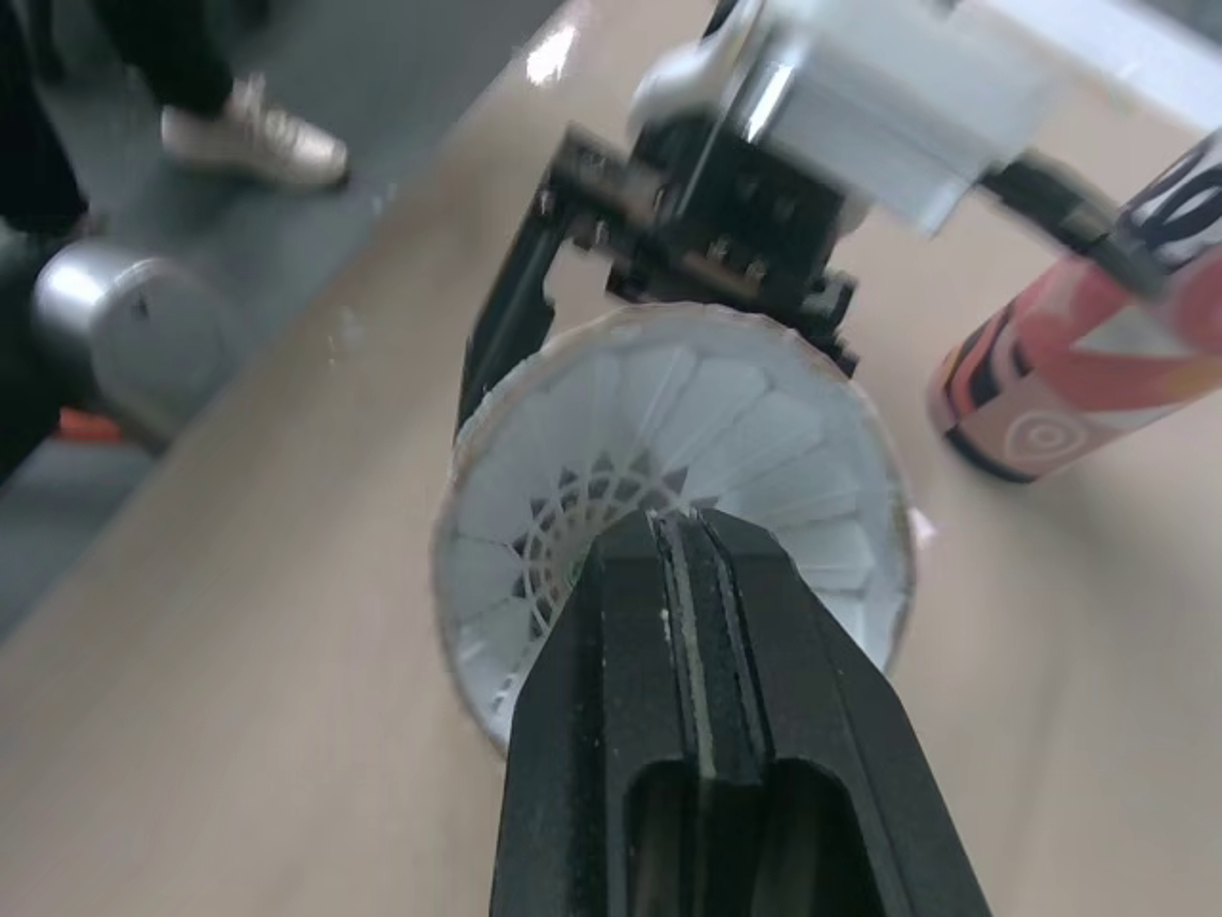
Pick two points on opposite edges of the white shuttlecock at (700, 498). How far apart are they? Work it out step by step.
Real size ≈ 6.6 cm
Endpoints: (433, 555), (891, 458)
Size in pixels = √((891 - 433)² + (555 - 458)²) = 468 px
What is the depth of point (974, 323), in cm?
31.4
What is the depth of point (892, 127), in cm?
10.5
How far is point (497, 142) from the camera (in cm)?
28.8
